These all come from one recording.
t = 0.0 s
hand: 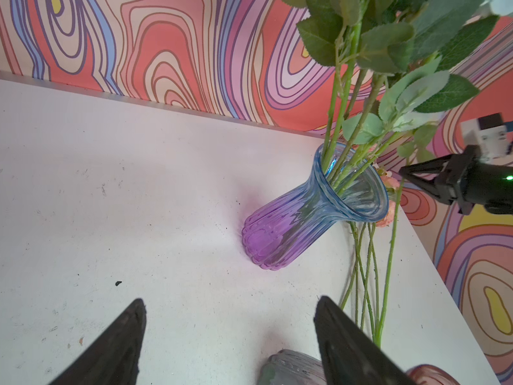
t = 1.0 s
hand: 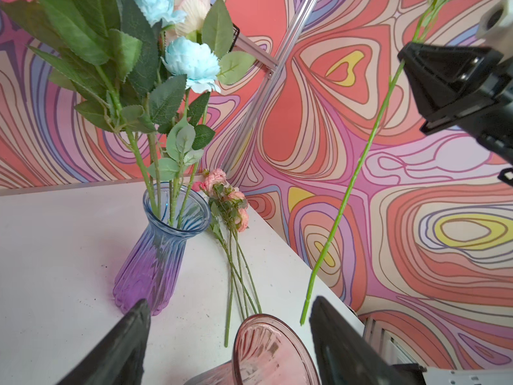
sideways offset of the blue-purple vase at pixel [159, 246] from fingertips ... 3.9 in left
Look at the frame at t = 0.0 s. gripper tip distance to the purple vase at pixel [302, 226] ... 8.8 in
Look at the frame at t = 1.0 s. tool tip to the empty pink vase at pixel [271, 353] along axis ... 3.1 in
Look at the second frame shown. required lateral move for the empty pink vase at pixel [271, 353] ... right
